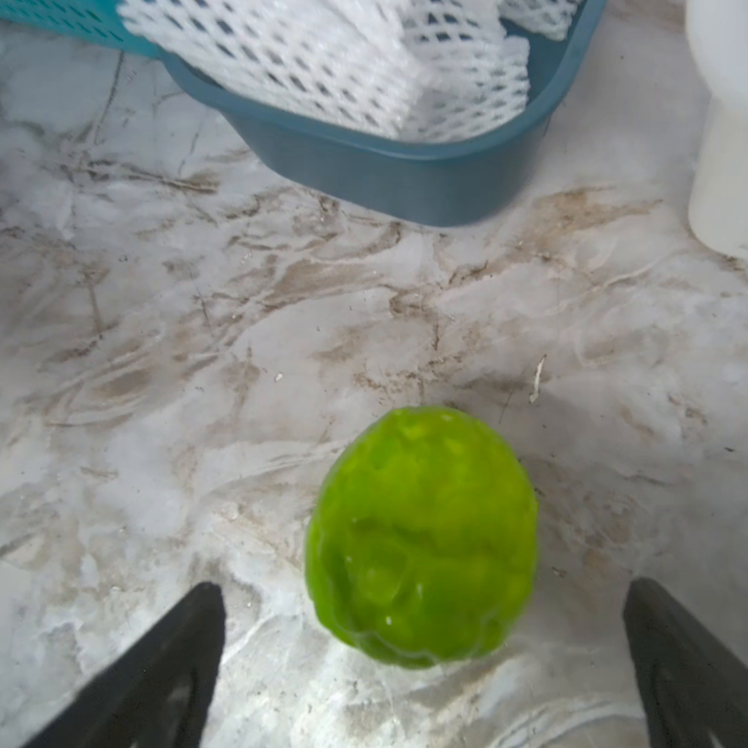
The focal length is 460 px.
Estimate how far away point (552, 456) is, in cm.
17.9
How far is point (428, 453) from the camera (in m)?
0.13
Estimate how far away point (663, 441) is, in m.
0.18
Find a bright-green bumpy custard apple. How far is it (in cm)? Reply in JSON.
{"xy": [419, 566], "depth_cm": 11.3}
